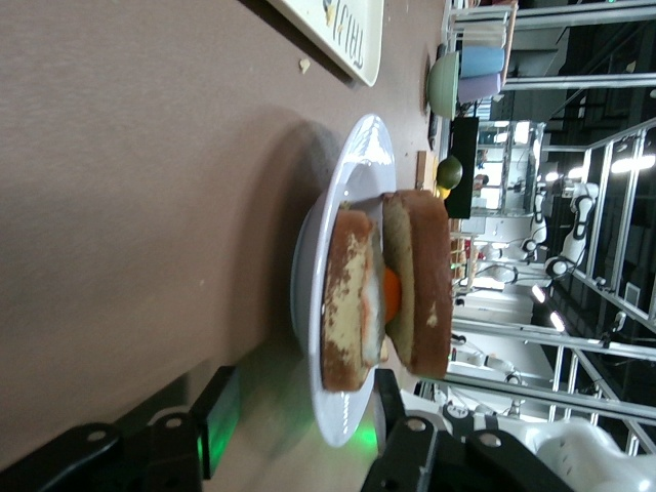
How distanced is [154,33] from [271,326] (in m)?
0.147

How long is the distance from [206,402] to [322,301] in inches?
3.22

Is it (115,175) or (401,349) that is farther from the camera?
(401,349)

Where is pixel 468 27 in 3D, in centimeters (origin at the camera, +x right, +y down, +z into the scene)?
(37.0, -60.0, 105.9)

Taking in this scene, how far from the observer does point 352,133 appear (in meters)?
0.213

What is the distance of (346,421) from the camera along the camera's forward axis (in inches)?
9.75

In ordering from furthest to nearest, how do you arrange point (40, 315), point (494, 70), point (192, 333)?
point (494, 70) → point (192, 333) → point (40, 315)

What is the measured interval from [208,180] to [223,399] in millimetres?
81

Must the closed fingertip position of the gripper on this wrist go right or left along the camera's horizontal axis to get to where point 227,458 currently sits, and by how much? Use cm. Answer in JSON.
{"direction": "left", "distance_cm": 3.8}

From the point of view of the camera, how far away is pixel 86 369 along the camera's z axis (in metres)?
0.108

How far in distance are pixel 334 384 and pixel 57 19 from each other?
0.595 feet

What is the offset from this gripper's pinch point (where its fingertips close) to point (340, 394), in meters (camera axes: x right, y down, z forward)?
(0.016, 0.023, 0.071)

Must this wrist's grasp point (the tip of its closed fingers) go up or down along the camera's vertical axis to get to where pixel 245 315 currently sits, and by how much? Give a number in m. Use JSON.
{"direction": "up", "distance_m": 0.031}

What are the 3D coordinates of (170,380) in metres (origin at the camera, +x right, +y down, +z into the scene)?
(-0.058, 0.047, 0.142)

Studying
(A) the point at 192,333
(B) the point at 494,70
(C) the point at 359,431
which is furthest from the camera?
(B) the point at 494,70

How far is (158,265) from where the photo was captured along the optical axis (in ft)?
0.432

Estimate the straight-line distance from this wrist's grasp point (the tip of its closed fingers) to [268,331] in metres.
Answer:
0.060

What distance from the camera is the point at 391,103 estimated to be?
0.488 m

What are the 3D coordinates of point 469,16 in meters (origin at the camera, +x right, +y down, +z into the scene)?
(0.375, -0.631, 1.064)

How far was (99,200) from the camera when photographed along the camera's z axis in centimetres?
10.8

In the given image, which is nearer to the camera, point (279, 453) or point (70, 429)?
point (70, 429)

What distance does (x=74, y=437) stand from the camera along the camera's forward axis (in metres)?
0.104

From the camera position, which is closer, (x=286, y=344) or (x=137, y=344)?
(x=137, y=344)

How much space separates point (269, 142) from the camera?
197 mm

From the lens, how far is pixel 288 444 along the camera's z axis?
0.257 meters

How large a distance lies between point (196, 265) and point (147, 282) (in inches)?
1.00

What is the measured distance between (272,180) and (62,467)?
5.71 inches
